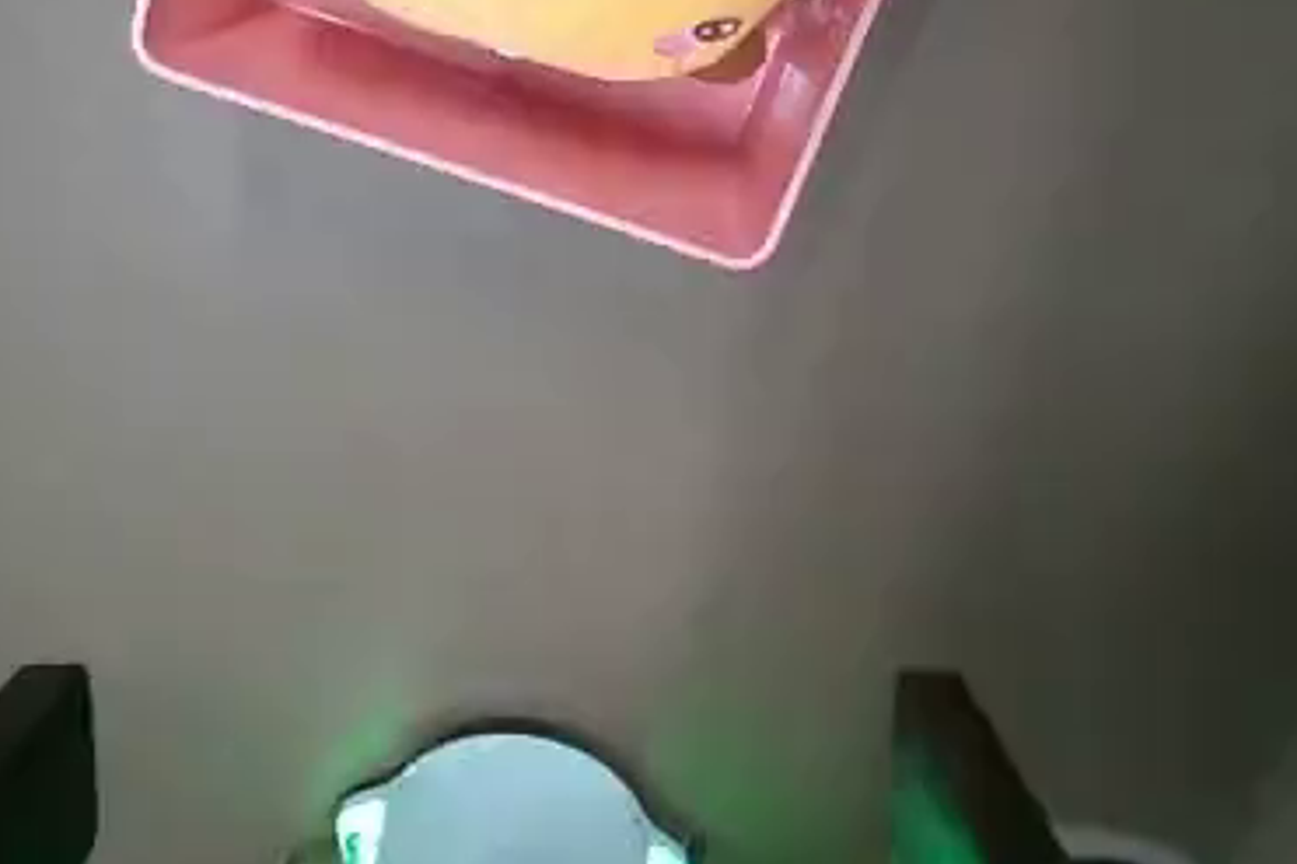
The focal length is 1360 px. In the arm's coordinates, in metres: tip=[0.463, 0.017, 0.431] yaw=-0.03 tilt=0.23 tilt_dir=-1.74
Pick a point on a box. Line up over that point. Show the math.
Box: at (683, 162)
Going straight down, the gripper lands at: (600, 50)
Gap right in the picture ~ 0.032 m
Gap up in the picture ~ -0.055 m
Picture right, in the arm's axes = (cos(yaw), sin(yaw)) = (cos(-0.03), sin(-0.03)) = (1.000, -0.030)
Picture up, in the arm's axes = (-sin(yaw), cos(yaw)) = (0.030, 1.000)
Move = gap right * picture right + gap up * picture up = 0.032 * (1.000, -0.030) + (-0.055) * (0.030, 1.000) = (0.030, -0.056) m
Goal = tip + move = (0.463, 0.017) + (0.030, -0.056) = (0.493, -0.039) m
Distance to move = sqrt(0.030**2 + (-0.056)**2) = 0.064 m
Lined up before the move (within 0.02 m)? 0.064 >= 0.02, so no
